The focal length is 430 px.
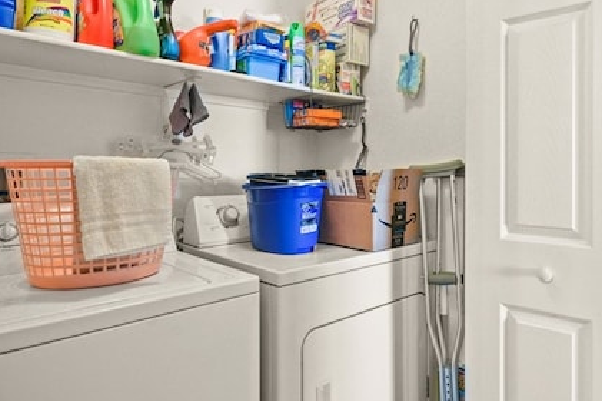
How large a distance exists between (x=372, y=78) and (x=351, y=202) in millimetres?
765

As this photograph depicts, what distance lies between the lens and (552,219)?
120 cm

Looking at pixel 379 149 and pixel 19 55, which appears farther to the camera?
pixel 379 149

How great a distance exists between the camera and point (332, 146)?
7.80 ft

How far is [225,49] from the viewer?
1770 mm

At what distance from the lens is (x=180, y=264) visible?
146 centimetres

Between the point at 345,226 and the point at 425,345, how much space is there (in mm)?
601

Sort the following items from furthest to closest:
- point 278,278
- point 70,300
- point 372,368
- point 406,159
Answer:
point 406,159 > point 372,368 > point 278,278 > point 70,300

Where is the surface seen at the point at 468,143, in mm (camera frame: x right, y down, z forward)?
(579, -195, 1395)

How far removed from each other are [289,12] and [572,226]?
184cm

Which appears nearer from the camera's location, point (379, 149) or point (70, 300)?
point (70, 300)

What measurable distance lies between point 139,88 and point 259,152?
2.04 feet

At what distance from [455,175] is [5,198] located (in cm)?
165

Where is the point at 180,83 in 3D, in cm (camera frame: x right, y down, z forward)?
(-50, -50, 189)

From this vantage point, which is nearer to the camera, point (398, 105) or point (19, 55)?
point (19, 55)

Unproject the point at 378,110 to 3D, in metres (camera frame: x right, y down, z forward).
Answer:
(0.40, -0.45, 2.10)

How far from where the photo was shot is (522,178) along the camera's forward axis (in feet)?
4.13

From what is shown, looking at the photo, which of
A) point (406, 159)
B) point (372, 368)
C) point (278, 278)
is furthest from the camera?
point (406, 159)

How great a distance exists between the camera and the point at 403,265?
65.5 inches

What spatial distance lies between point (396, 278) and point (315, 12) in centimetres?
147

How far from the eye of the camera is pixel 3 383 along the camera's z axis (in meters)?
0.93

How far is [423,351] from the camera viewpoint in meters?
1.75

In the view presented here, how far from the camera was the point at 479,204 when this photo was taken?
1.37m
